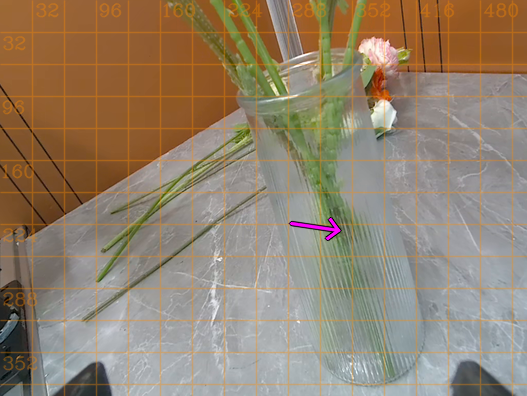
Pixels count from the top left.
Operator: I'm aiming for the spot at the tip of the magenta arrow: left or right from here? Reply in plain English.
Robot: Confirmed: right.
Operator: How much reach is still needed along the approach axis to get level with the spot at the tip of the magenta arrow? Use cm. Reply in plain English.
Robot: 9.8 cm or so.
